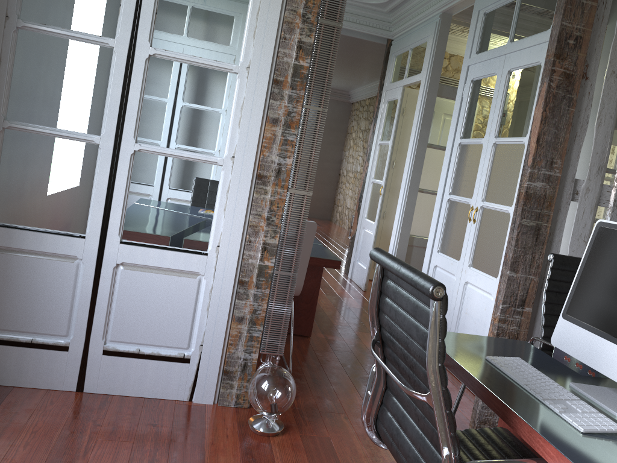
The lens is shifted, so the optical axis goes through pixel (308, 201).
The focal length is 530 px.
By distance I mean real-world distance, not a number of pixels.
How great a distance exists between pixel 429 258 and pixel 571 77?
1926 mm

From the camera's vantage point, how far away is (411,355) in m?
1.35

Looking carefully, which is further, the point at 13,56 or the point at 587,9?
the point at 587,9

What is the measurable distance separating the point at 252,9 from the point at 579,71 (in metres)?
1.63

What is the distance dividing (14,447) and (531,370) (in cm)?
184

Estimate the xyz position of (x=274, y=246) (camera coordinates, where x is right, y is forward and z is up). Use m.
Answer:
(-0.16, 2.55, -0.22)

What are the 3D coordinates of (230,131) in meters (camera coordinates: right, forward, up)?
(-0.36, 2.48, 0.32)

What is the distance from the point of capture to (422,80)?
16.3 ft

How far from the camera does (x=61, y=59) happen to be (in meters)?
2.33

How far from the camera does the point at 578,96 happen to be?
106 inches

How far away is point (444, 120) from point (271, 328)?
3.20 meters

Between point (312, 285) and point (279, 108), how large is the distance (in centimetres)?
169

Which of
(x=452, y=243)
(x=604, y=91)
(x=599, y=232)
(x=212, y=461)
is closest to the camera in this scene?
(x=599, y=232)

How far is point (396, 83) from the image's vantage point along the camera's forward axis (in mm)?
5679

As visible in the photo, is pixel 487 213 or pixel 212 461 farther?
pixel 487 213

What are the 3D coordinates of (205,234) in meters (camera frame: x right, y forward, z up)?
(-0.49, 2.52, -0.16)

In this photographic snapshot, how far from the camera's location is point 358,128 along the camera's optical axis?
454 inches

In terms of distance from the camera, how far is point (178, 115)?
2441 mm

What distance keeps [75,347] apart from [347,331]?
2218 millimetres

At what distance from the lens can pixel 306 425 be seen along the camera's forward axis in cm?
254

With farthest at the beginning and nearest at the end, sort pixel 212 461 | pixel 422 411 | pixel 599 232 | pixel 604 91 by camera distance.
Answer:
pixel 604 91
pixel 212 461
pixel 599 232
pixel 422 411

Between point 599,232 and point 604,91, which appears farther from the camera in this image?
point 604,91

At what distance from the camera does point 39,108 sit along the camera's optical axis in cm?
233
